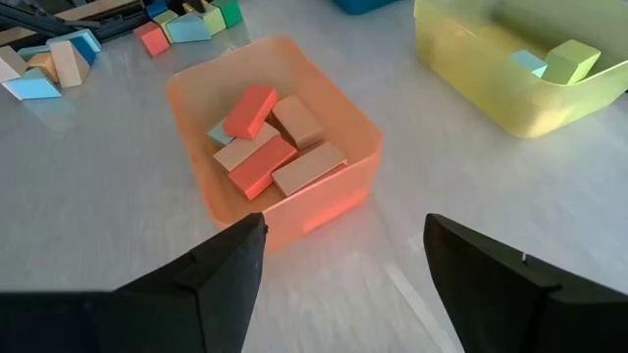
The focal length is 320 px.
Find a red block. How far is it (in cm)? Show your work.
Pixel: (251, 175)
Edge pixels: (238, 188), (290, 145)
Size in pixels = sqrt((290 - 238)^2 + (188 - 145)^2) = 67 px
True size: about 5.9 cm
Depth = focal length * true size / size in pixels = 320 * 5.9 / 67 = 28.2 cm
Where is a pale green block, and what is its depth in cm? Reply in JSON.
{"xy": [572, 58], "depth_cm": 29.0}
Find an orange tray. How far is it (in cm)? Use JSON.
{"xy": [271, 63], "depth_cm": 32.3}
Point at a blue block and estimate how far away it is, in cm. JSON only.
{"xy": [188, 29], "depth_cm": 45.4}
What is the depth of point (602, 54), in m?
0.29
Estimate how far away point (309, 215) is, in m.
0.23
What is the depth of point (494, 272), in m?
0.07
